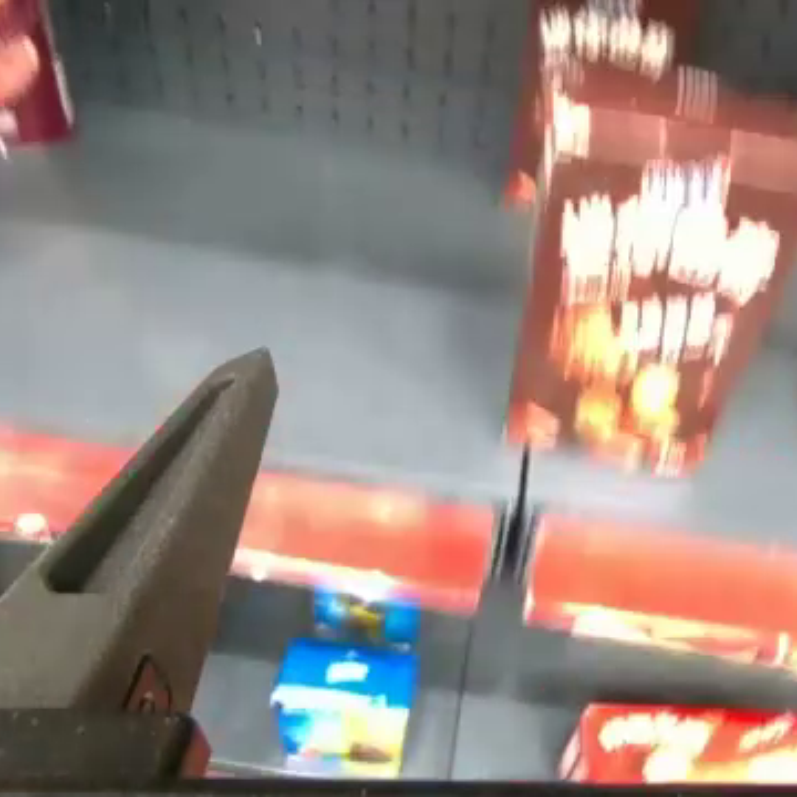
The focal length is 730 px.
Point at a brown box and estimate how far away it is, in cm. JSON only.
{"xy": [682, 164], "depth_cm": 23.3}
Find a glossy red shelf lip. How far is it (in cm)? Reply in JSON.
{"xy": [778, 601], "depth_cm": 30.4}
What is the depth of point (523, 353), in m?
0.285
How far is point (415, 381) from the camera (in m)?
0.344
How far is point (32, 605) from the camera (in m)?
0.074
